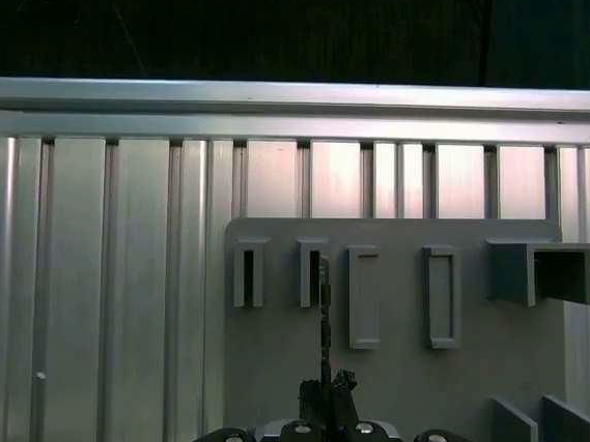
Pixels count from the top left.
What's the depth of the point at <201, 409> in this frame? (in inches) Depth: 9.7 inches.
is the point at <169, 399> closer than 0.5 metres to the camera yes
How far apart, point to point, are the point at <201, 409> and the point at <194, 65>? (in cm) 97.6 centimetres or so.
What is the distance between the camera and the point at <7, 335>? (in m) Estimated at 0.245 metres.
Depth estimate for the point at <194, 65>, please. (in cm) 105.3 centimetres.
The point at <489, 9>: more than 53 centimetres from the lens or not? yes
